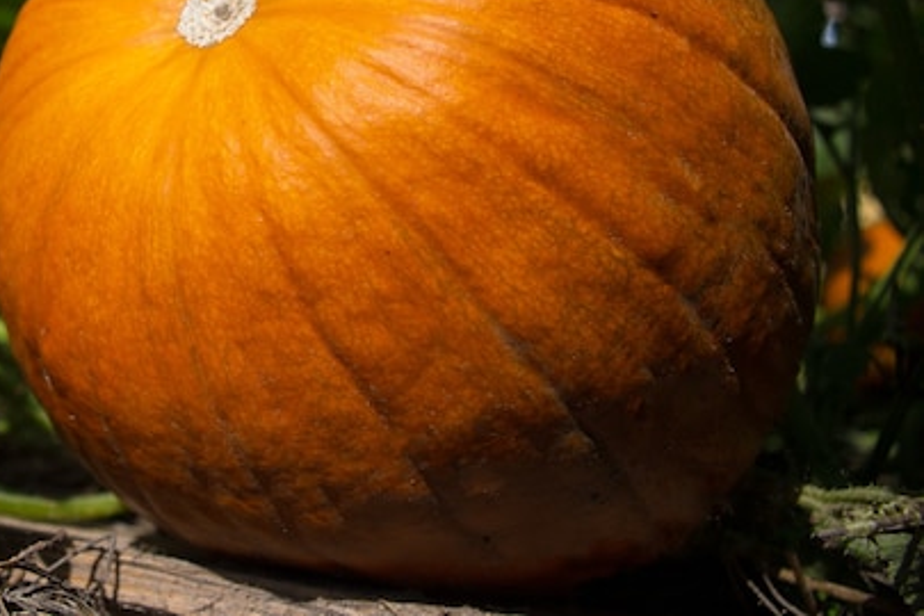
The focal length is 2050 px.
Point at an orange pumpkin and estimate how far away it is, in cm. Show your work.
Location: (407, 201)
Endpoints: (17, 30), (790, 366)
Size in the image = sqrt((790 - 17)^2 + (366 - 30)^2) = 843 px
True size ≈ 33.8 cm
Depth = focal length * true size / size in the image = 2050 * 33.8 / 843 = 82.2 cm
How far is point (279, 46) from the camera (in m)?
0.835
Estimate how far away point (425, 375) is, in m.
0.800
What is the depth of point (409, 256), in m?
0.799
